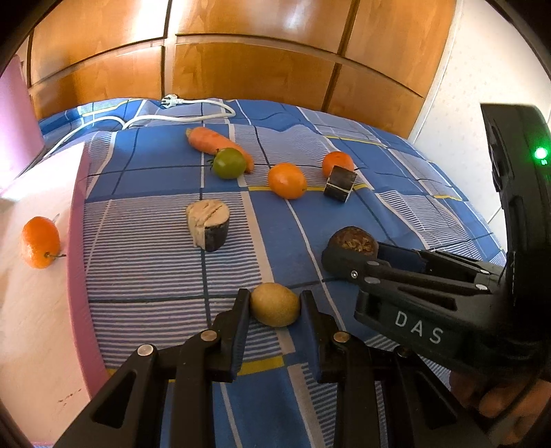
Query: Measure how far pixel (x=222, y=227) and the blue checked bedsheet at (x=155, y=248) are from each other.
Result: About 5.4 centimeters.
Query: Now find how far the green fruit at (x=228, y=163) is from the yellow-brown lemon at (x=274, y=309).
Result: About 14.5 centimeters.
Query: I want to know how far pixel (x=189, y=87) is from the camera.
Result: About 33.6 centimeters.
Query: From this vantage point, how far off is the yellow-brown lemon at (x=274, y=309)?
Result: About 10.9 centimeters.
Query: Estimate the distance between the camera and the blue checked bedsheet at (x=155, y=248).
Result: About 13.7 centimeters.
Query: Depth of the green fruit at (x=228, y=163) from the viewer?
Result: About 19.2 centimeters.
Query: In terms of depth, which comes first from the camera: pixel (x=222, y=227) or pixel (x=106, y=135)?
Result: Pixel (x=222, y=227).
